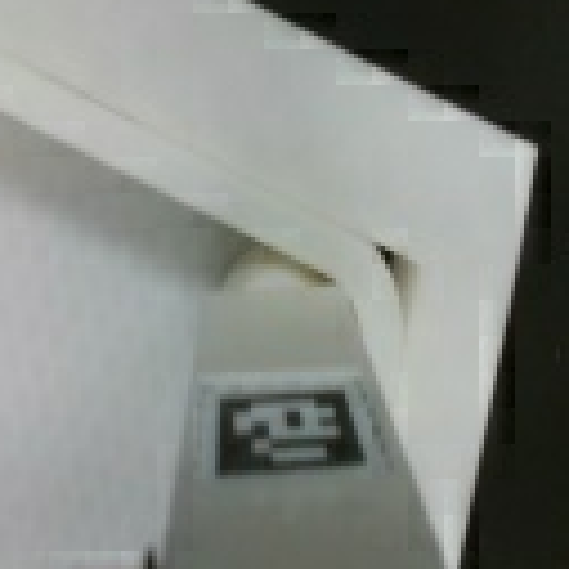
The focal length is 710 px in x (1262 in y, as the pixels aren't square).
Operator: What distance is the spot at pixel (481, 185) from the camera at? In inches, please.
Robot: around 6.2 inches
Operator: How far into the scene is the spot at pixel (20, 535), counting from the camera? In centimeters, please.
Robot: around 18.8 centimeters
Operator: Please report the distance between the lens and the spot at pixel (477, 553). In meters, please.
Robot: around 0.194 meters
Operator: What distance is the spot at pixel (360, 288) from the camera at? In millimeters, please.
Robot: around 157 millimeters
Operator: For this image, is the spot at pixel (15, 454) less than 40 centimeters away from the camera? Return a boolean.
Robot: true
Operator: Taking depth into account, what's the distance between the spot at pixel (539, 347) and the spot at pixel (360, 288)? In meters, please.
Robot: around 0.059 meters
